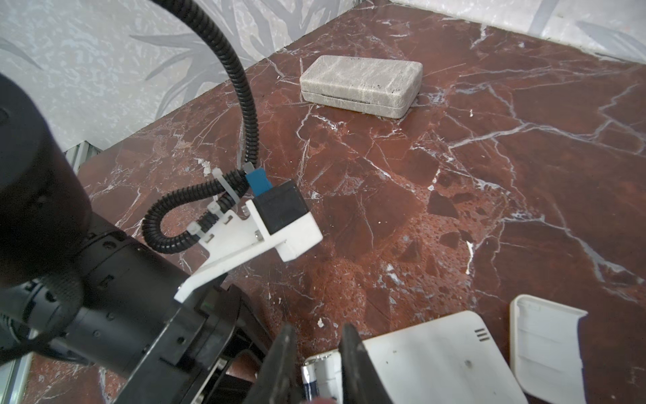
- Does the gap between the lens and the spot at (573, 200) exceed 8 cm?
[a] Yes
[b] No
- a
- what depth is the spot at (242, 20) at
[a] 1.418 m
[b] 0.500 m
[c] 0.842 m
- b
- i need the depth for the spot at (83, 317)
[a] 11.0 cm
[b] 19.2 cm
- a
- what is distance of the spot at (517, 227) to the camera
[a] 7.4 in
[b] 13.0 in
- a
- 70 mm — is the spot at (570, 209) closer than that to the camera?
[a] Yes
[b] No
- b
